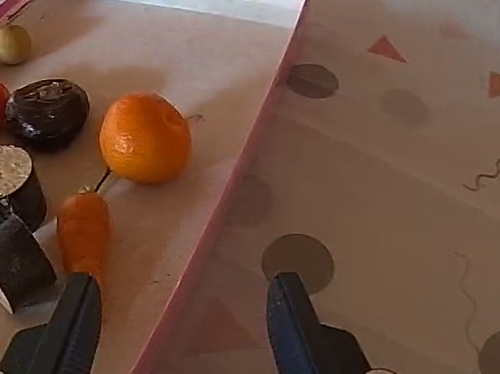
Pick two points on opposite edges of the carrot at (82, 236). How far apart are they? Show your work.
True span ≈ 2.3 cm
Endpoints: (56, 236), (112, 236)
Span in pixels = 112 - 56 = 56 px
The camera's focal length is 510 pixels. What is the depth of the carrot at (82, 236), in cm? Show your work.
Depth = focal length * true span / span in pixels = 510 * 2.3 / 56 = 20.9 cm
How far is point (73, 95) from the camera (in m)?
0.251
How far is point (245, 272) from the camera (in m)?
0.205
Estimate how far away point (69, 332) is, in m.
0.092
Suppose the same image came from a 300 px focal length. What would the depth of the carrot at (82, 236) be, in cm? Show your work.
Depth = focal length * true span / span in pixels = 300 * 2.3 / 56 = 12.3 cm
